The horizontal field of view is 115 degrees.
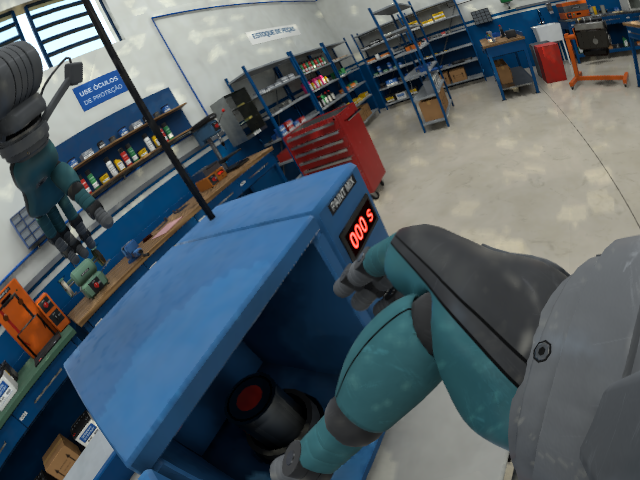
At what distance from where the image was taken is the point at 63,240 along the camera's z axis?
33.6 cm

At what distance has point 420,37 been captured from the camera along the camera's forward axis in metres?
5.814

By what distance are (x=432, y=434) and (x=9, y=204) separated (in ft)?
10.449

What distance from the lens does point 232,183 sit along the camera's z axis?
119.12 inches

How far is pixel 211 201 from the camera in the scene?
2.805 metres

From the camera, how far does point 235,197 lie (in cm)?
303.9

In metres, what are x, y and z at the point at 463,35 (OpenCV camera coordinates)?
(3.085, -4.397, 5.363)

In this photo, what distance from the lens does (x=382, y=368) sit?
84 millimetres

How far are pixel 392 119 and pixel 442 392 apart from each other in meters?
6.208

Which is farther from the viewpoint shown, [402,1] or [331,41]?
[331,41]

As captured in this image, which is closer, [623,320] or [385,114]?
[623,320]

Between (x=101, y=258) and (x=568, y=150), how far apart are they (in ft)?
13.463

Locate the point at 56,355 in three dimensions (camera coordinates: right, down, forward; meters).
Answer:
(-1.781, 0.781, 1.526)

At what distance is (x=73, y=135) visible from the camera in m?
2.284

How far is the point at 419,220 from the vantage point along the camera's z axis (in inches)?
99.28

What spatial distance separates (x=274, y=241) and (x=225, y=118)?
387.6 centimetres

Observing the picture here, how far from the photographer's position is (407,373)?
0.081m

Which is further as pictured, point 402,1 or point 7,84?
point 402,1

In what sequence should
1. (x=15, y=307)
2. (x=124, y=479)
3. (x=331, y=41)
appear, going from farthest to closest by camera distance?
(x=331, y=41), (x=15, y=307), (x=124, y=479)

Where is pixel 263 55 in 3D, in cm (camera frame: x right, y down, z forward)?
(-92.8, -303.0, 456.1)

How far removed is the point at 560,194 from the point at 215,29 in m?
4.710

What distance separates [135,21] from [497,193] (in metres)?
4.356

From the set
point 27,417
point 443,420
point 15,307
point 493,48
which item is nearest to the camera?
point 443,420
